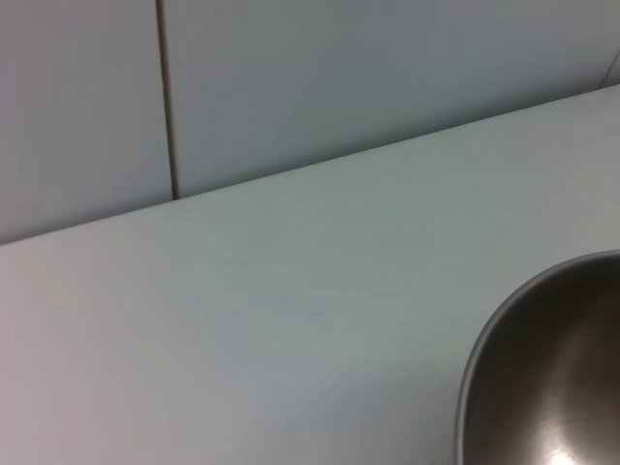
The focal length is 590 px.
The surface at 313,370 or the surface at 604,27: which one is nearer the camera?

Pretty sure it's the surface at 313,370.

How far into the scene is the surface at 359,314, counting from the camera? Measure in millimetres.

About 321 millimetres.

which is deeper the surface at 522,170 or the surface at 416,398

The surface at 522,170, it's more distant.

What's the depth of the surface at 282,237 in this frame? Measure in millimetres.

It's roughly 355 millimetres from the lens.

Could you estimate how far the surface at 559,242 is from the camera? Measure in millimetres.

374 millimetres from the camera.

